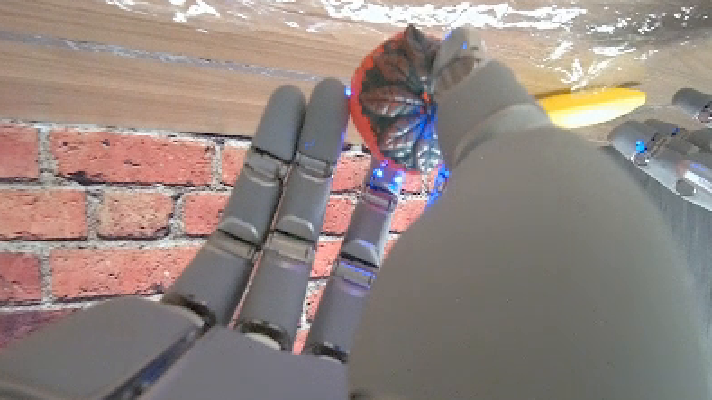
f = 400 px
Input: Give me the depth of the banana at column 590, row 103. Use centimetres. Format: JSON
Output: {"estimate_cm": 42.4}
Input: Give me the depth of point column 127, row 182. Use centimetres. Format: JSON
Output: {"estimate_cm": 54.9}
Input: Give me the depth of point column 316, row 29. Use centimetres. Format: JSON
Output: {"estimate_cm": 29.2}
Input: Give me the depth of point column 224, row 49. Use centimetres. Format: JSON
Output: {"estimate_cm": 32.1}
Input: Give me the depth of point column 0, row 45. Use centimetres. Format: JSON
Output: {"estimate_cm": 30.6}
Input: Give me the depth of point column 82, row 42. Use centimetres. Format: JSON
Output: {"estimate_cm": 30.3}
